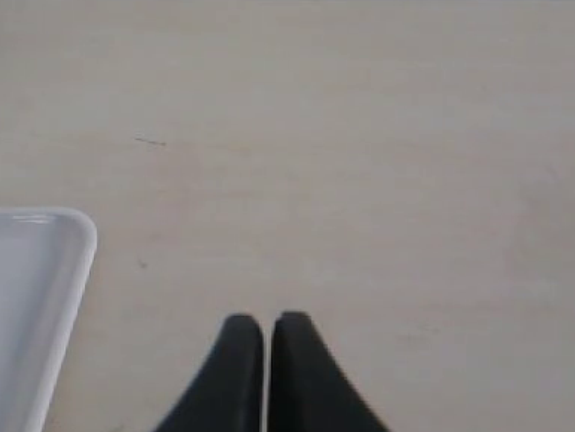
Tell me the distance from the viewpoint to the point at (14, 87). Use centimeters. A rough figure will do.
53
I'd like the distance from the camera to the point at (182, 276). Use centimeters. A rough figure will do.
38
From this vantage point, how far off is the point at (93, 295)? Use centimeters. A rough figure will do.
37
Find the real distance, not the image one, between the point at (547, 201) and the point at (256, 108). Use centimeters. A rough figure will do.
20
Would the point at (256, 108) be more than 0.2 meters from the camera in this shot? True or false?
True.
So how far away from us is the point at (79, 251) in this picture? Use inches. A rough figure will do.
15
